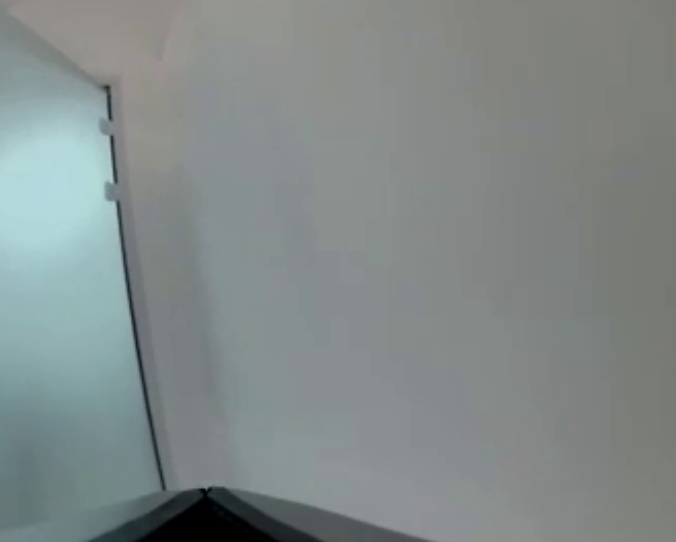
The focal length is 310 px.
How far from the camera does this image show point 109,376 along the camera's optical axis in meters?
0.773

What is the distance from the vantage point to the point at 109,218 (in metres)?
0.898

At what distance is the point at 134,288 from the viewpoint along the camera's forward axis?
34.53 inches

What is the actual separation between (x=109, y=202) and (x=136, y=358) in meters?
0.579

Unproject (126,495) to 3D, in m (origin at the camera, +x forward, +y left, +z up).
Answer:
(0.692, 0.664, -0.759)

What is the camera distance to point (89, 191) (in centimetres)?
86.7

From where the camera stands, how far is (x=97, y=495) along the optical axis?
2.007 feet

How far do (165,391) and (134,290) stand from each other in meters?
0.365

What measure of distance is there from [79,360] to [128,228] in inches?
19.30

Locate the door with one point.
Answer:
(3, 276)

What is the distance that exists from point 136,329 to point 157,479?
21.97 inches

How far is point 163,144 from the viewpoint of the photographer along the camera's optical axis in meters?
1.062

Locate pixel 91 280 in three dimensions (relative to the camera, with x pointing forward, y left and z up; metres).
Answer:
(0.805, 0.789, 0.005)

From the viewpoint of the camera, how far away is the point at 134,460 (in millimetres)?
753

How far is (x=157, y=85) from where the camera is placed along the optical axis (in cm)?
111.9
